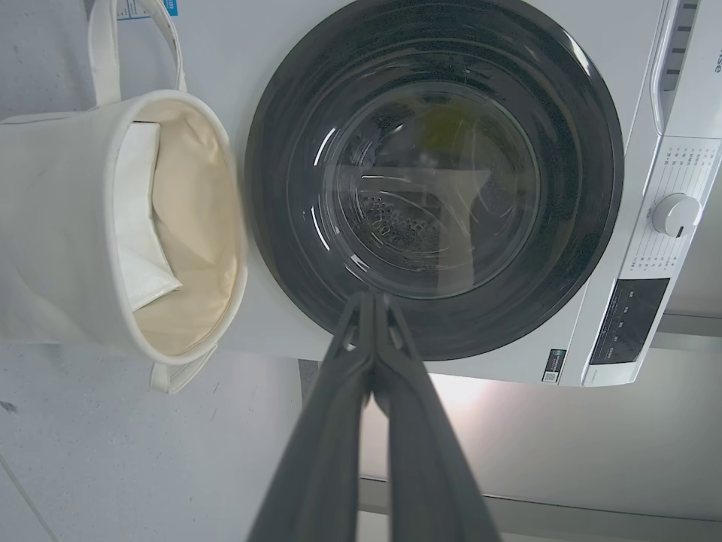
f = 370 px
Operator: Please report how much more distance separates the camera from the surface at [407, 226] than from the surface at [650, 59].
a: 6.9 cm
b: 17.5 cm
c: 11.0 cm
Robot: b
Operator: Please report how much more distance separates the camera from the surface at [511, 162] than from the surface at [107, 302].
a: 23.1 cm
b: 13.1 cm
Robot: b
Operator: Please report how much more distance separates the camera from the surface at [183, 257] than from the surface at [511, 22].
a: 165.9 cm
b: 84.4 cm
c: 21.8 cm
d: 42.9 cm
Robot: c
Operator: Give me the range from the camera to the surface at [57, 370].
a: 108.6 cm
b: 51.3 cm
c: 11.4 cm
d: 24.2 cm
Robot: b
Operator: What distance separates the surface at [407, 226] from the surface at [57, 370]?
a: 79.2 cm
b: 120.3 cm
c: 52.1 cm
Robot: c
